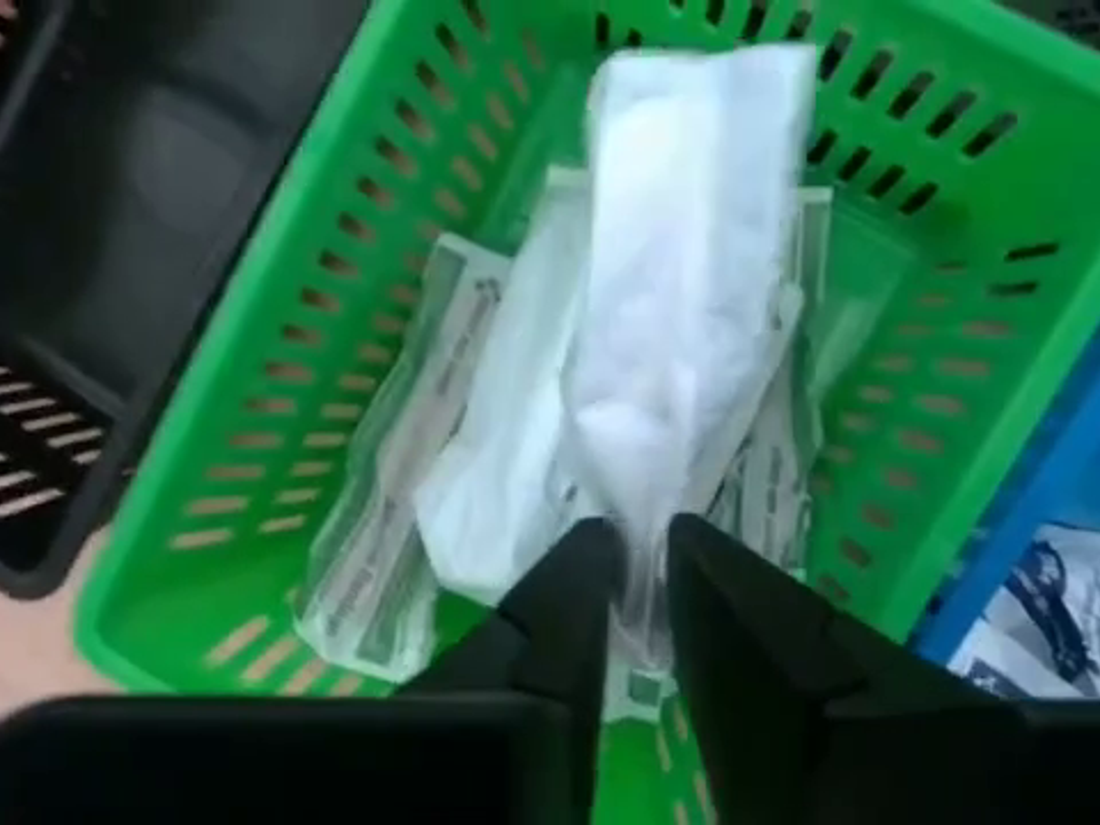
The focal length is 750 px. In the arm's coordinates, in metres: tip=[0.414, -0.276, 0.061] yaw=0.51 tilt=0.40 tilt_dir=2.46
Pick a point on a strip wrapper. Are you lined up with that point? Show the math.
Strip wrapper: pixel (679, 321)
Spot straight below the gripper: (648, 504)
Error right in the image ≈ 0.007 m
Error up in the image ≈ 0.033 m
Image right, in the arm's axes = (cos(yaw), sin(yaw)) = (cos(0.51), sin(0.51)) = (0.873, 0.488)
Image up, in the arm's axes = (-sin(yaw), cos(yaw)) = (-0.488, 0.873)
Move = error right · image right + error up · image up = 0.007 · (0.873, 0.488) + 0.033 · (-0.488, 0.873) = (-0.010, 0.032) m
Target = tip + move = (0.414, -0.276) + (-0.010, 0.032) = (0.404, -0.244) m
Length of the move = √((-0.010)² + 0.032²) = 0.034 m
Lined up (within 0.02 m)? 0.034 ≥ 0.02, so no
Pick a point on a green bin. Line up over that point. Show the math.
Green bin: pixel (952, 344)
Spot straight below the gripper: (648, 504)
Error right in the image ≈ 0.054 m
Error up in the image ≈ 0.031 m
Image right, in the arm's axes = (cos(yaw), sin(yaw)) = (cos(0.51), sin(0.51)) = (0.873, 0.488)
Image up, in the arm's axes = (-sin(yaw), cos(yaw)) = (-0.488, 0.873)
Move = error right · image right + error up · image up = 0.054 · (0.873, 0.488) + 0.031 · (-0.488, 0.873) = (0.032, 0.053) m
Target = tip + move = (0.414, -0.276) + (0.032, 0.053) = (0.446, -0.223) m
Length of the move = √(0.032² + 0.053²) = 0.062 m
Lined up already (within 0.02 m)? 0.062 ≥ 0.02, so no
